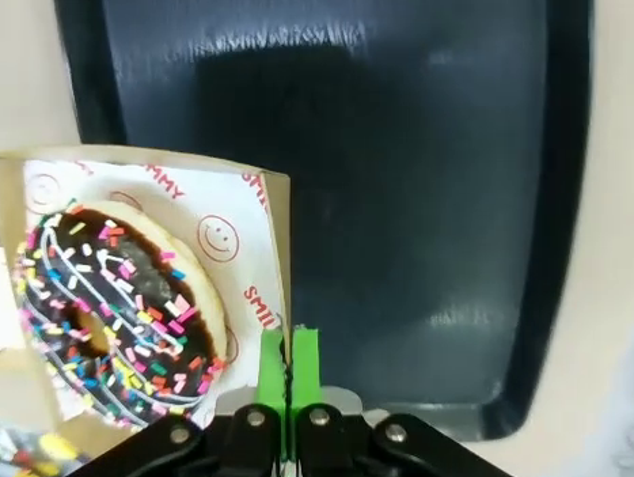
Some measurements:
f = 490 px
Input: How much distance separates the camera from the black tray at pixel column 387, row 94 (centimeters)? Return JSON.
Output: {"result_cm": 25.7}
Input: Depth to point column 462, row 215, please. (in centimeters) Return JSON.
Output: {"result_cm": 28.5}
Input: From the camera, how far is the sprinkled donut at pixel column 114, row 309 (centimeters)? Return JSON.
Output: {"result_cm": 14.8}
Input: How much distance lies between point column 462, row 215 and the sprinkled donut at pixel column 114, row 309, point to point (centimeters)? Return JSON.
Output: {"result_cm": 20.7}
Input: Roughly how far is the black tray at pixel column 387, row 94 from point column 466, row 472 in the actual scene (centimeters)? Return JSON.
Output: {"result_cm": 20.9}
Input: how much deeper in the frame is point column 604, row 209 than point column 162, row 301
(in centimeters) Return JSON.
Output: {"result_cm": 13.2}
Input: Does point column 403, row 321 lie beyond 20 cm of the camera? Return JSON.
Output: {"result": true}
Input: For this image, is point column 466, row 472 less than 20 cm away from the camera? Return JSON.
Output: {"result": true}
